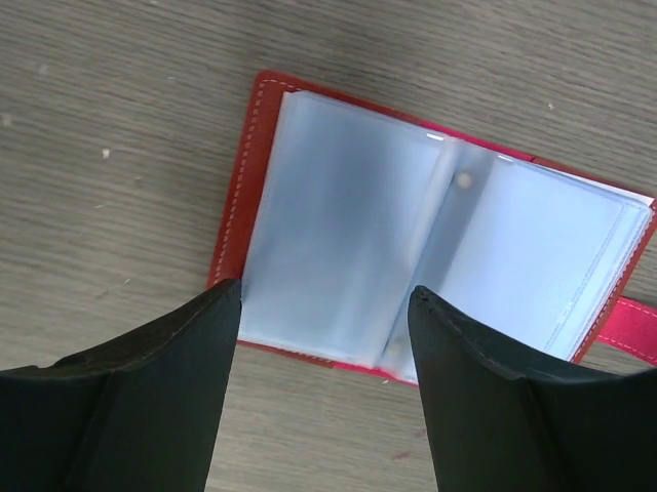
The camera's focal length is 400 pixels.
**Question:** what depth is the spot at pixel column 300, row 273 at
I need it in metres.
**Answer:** 0.155m

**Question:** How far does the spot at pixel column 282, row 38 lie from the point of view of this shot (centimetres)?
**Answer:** 13.3cm

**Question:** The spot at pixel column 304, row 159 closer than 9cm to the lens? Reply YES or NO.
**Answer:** NO

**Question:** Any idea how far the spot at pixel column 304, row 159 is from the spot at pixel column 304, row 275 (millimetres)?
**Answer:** 44mm

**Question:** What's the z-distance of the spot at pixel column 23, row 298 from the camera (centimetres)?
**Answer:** 16.1cm

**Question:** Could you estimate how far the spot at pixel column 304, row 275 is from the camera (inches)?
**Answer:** 6.1in

